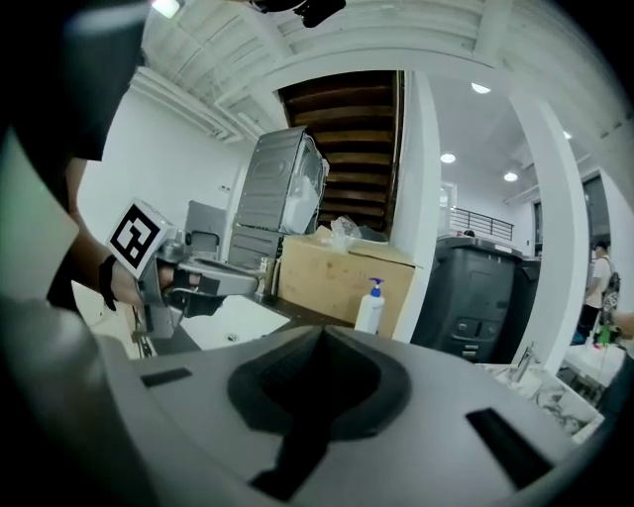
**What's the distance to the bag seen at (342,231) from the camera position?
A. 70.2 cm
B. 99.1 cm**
A.

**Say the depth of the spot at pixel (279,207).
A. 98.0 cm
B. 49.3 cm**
A.

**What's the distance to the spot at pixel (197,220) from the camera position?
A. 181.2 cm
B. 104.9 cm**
A.

